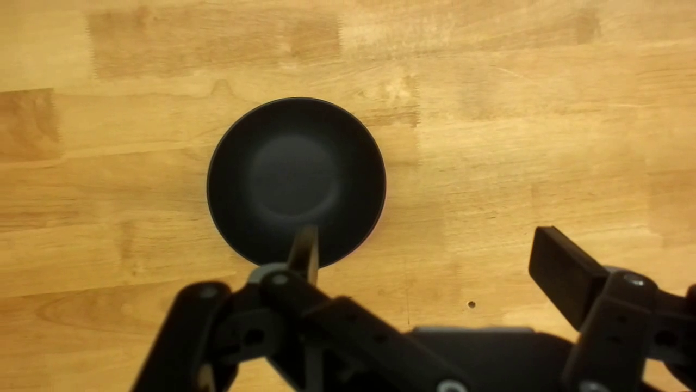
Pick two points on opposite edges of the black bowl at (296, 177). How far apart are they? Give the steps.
Actual size ≈ 18.8 cm
Edges: (206, 179), (386, 184)
Size in pixels = √((386 − 206)² + (184 − 179)²) = 180 px
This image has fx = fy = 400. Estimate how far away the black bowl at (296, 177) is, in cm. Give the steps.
Distance = focal length × actual size / size in pixels = 400 × 18.8 / 180 = 41.8 cm
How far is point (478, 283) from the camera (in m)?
0.485
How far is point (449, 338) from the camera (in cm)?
9.4
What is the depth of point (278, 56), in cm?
44.0
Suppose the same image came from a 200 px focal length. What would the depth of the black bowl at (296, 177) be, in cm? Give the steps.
Distance = focal length × actual size / size in pixels = 200 × 18.8 / 180 = 20.9 cm
